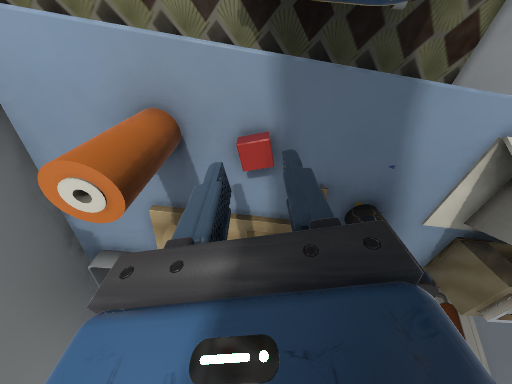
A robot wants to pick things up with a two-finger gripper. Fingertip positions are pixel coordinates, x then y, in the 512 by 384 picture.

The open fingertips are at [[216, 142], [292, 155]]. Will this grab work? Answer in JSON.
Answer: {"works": true}

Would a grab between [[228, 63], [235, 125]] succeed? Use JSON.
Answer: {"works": false, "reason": "misses"}

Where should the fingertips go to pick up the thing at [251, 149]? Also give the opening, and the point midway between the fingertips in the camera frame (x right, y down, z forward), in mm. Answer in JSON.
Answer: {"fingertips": [[229, 153], [283, 144]], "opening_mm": 52, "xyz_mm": [0, -41, 188]}

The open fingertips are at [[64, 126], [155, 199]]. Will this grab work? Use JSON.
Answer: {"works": true}

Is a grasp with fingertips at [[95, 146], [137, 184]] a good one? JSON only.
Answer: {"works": false, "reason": "too_narrow"}

